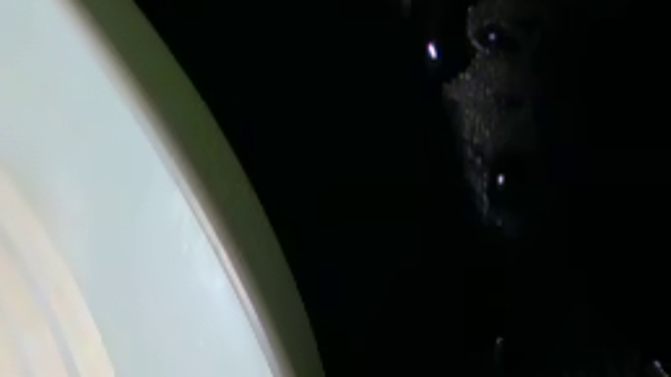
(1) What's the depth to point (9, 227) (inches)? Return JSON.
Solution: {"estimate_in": 4.2}
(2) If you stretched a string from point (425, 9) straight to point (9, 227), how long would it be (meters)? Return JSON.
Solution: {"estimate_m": 0.061}
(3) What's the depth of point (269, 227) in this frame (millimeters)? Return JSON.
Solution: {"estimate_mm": 93}
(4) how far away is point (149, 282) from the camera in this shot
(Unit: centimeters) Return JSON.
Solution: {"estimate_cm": 10.1}
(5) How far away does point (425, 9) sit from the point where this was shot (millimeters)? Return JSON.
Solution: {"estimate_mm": 79}
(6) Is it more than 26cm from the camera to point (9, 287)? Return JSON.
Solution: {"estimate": false}
